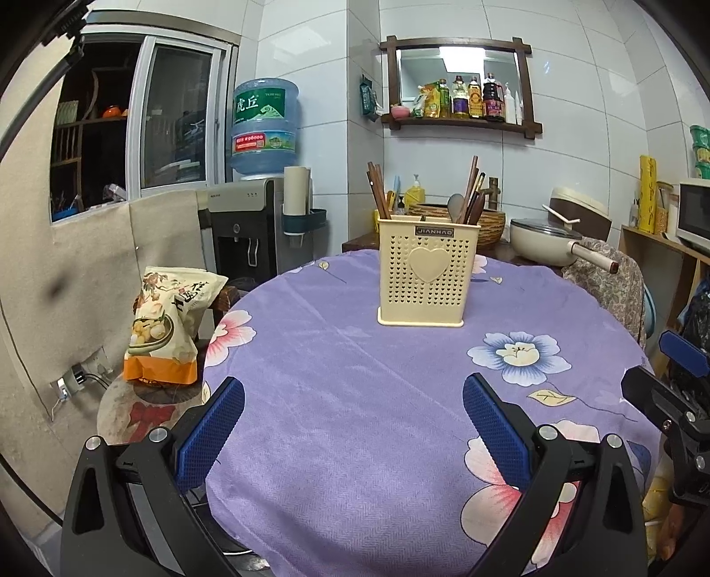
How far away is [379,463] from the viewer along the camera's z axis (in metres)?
0.19

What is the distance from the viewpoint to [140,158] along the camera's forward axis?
637mm

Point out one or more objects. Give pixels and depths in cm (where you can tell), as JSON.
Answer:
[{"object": "water jug", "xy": [263, 127]}, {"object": "cream perforated plastic utensil holder", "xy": [428, 271], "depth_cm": 36.2}]

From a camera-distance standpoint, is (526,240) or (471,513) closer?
(471,513)

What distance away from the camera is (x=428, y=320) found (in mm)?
394

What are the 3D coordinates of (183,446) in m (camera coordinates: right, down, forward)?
(-0.051, 0.044, 0.060)

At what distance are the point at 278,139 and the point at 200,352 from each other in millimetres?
762

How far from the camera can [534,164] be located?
943 mm

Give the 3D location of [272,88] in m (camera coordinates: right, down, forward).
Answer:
(-0.293, -0.742, 0.721)

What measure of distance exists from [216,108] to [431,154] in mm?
1015

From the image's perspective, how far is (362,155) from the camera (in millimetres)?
1029

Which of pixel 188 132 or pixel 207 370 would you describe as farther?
pixel 188 132

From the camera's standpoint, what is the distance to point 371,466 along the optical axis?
18.4cm

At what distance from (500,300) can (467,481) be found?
38.9 centimetres

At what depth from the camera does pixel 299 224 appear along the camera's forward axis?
870 mm

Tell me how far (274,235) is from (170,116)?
2.384 ft

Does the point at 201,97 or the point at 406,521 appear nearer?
the point at 406,521

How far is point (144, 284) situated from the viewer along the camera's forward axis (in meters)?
0.47
